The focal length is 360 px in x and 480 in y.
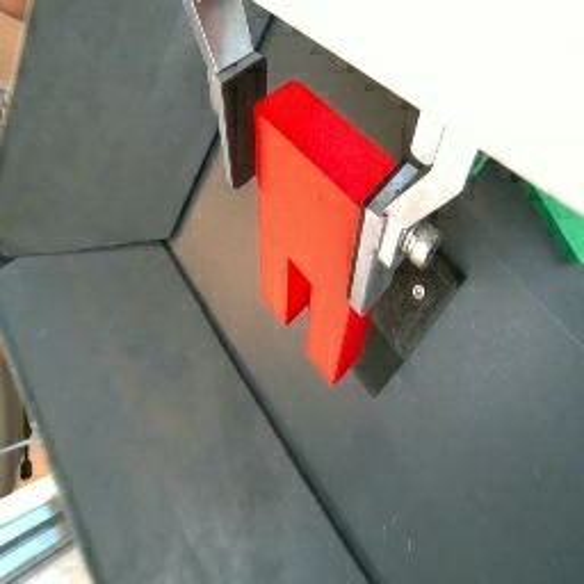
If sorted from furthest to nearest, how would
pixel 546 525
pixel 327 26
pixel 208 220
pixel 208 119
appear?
1. pixel 208 220
2. pixel 208 119
3. pixel 546 525
4. pixel 327 26

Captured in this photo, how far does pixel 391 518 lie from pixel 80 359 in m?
0.370

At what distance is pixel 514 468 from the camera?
29.0 cm

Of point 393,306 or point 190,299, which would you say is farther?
point 190,299

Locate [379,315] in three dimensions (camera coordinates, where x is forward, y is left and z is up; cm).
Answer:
(33.5, -8.9, -1.7)

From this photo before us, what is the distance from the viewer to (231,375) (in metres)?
0.420

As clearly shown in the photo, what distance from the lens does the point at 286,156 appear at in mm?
144

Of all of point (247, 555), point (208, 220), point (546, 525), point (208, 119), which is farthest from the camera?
point (208, 220)

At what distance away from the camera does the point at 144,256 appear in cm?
47.8

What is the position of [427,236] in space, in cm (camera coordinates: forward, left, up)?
(10.8, -4.3, 1.3)

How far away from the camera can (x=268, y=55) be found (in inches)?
15.46

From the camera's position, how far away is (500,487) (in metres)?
0.295

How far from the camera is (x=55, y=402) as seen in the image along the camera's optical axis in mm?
400

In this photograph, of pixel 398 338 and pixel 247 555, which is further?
pixel 247 555

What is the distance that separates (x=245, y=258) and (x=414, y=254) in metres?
0.324

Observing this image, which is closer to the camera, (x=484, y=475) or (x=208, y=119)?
(x=484, y=475)

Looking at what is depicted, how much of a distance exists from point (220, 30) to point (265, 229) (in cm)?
7.3

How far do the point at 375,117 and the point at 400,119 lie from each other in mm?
24

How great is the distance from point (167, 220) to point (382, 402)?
0.315 metres

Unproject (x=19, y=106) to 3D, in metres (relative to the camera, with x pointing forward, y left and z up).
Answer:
(0.402, 0.303, 0.159)

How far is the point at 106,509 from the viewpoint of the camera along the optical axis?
364 millimetres

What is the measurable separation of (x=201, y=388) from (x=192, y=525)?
10.8 centimetres

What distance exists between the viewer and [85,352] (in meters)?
0.424
